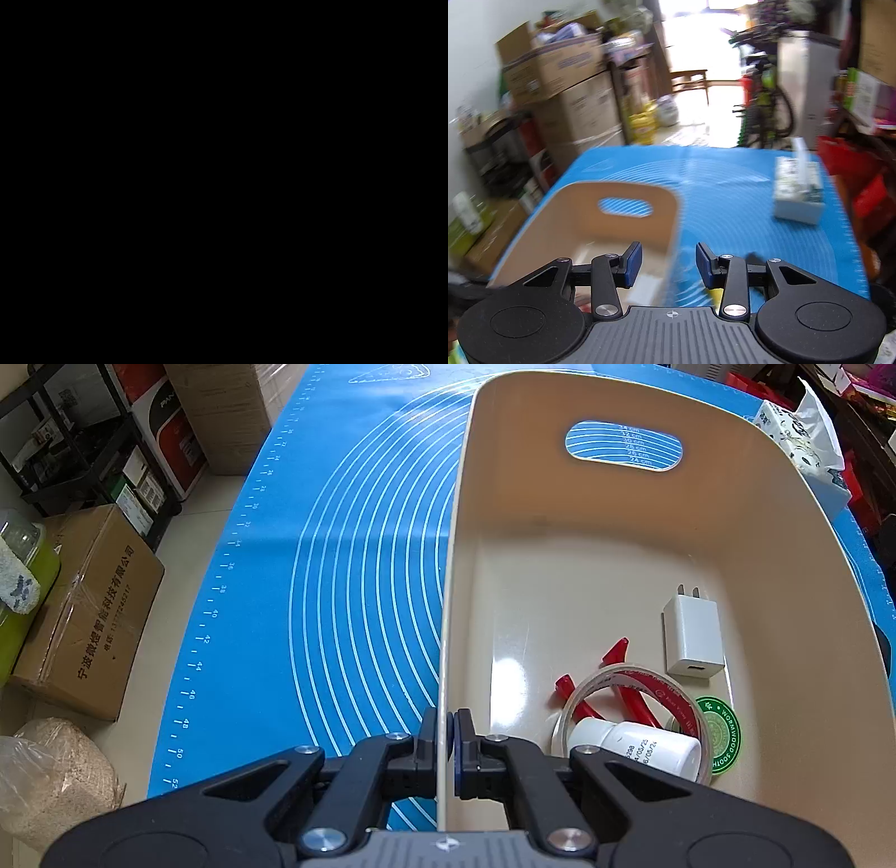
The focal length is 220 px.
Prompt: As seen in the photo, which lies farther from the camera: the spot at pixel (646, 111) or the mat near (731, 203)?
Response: The spot at pixel (646, 111)

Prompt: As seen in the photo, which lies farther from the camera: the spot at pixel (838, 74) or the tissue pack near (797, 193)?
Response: The spot at pixel (838, 74)

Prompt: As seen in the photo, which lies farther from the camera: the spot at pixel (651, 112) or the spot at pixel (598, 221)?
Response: The spot at pixel (651, 112)

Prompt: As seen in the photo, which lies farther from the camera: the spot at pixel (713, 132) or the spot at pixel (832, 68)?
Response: The spot at pixel (713, 132)

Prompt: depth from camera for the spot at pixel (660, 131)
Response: About 69.4 inches

